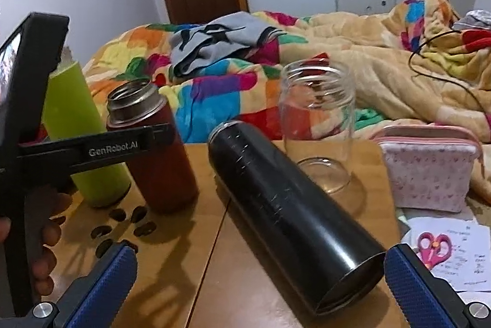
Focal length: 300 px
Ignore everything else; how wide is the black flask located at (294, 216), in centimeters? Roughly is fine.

6

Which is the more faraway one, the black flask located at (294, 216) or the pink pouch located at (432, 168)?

pink pouch

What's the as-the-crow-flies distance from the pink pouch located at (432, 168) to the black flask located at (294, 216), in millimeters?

336

